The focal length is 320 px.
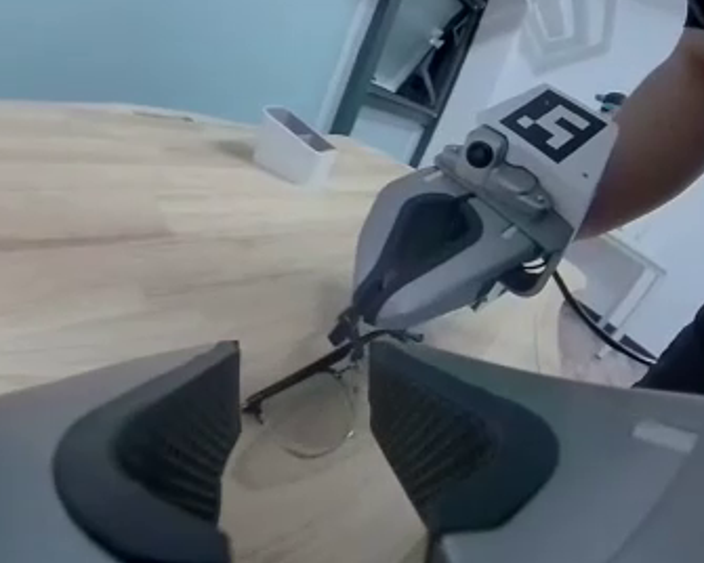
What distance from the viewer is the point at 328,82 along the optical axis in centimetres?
121.8

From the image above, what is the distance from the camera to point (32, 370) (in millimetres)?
119

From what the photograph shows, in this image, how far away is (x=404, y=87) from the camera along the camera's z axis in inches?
75.20

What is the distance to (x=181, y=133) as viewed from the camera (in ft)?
1.493

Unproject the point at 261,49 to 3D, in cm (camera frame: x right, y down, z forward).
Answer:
(-30.7, -81.4, 88.8)

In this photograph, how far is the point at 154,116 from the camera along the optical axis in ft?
1.538

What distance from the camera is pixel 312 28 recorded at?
966mm

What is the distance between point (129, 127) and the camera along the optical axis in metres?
0.390

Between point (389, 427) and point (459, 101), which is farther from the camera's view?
point (459, 101)

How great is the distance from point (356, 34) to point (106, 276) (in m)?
1.429

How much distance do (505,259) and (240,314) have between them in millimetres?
175

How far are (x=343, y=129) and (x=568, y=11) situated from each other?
6.871ft

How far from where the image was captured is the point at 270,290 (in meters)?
0.255

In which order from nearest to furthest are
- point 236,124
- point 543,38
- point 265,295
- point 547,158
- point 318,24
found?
point 547,158, point 265,295, point 236,124, point 318,24, point 543,38

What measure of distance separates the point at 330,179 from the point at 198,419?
513 millimetres

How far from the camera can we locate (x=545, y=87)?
18.6 centimetres

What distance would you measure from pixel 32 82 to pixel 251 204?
0.830m

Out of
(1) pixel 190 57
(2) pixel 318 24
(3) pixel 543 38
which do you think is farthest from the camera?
(3) pixel 543 38

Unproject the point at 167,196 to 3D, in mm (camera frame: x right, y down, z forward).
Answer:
(-196, -83, 292)

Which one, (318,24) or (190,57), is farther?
(318,24)

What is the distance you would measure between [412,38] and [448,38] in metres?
0.329

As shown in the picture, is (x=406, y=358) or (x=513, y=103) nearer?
(x=406, y=358)

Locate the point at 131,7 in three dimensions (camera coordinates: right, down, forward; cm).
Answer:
(-59.5, -71.9, 51.5)
